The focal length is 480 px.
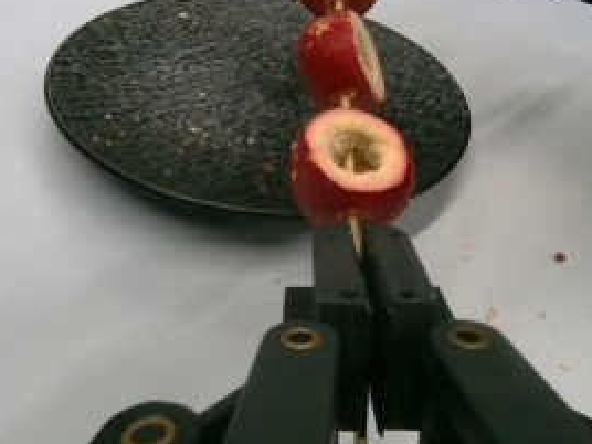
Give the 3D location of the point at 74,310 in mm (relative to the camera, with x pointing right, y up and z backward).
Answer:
(-76, -30, -164)

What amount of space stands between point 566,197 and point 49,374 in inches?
9.62

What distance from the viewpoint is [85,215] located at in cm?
19.5

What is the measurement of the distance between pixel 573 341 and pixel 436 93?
0.477 feet

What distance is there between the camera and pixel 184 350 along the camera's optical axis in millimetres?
159

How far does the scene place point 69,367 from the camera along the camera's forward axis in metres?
0.15

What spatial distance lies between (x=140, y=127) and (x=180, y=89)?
0.04m

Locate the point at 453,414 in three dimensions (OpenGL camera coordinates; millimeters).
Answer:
(20, -25, -60)

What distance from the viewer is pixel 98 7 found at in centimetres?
32.6

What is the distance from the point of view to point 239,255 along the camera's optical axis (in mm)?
190

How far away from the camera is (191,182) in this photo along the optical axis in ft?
0.62

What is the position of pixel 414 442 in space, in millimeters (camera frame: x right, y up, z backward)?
(37, -68, -145)

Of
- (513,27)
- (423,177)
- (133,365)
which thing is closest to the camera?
(133,365)

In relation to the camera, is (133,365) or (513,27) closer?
(133,365)

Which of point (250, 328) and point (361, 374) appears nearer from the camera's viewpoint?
point (361, 374)

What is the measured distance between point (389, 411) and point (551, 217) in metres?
0.19

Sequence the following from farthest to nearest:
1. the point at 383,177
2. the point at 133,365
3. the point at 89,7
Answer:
the point at 89,7 > the point at 133,365 > the point at 383,177

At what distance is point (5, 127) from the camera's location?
0.749ft

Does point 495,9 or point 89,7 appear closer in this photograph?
point 89,7

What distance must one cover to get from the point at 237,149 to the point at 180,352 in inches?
3.93

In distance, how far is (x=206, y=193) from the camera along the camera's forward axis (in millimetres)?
182

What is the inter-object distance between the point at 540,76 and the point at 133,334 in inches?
12.83

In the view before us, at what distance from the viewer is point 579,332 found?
0.601 ft
